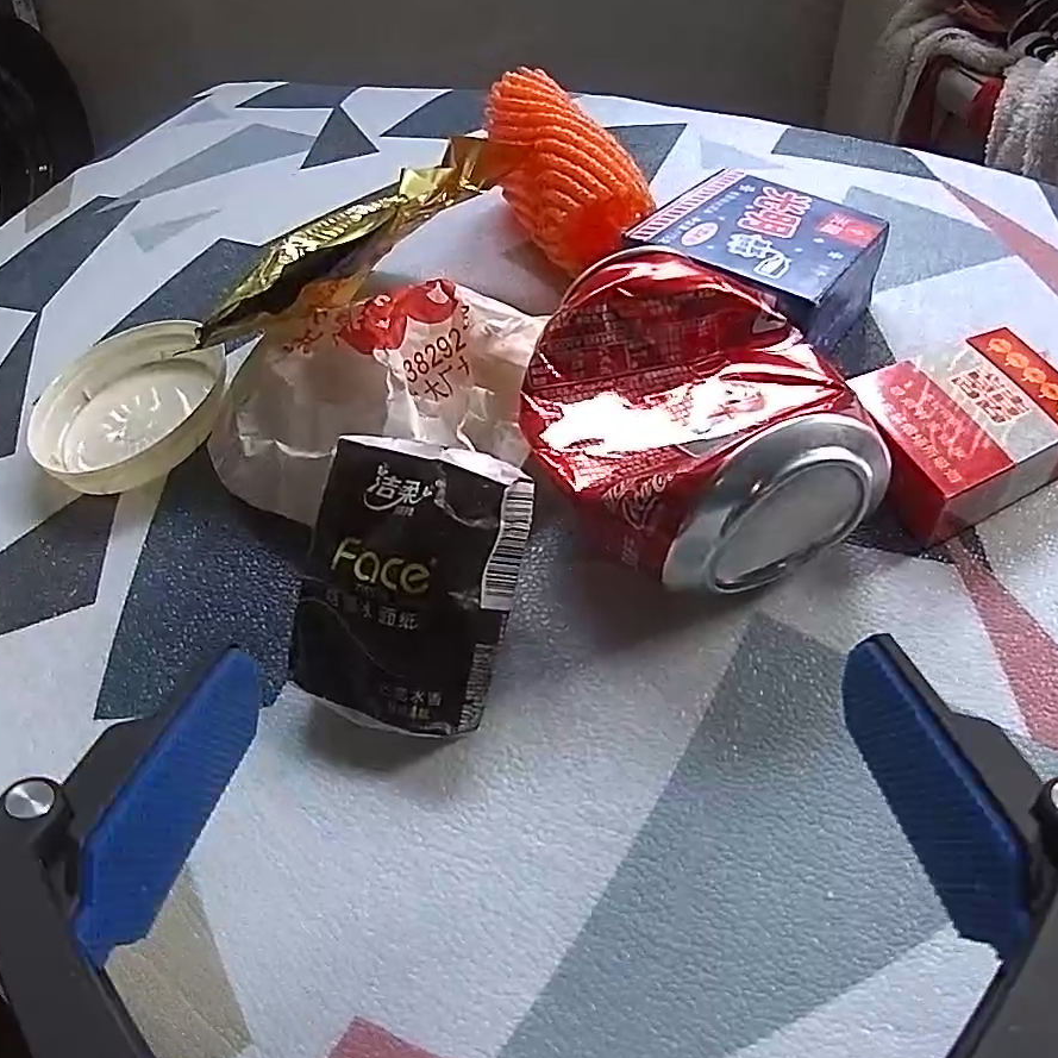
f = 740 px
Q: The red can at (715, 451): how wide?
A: 10.1 cm.
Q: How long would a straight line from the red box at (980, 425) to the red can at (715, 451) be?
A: 10.6 cm.
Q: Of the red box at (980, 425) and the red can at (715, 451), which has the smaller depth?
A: The red can.
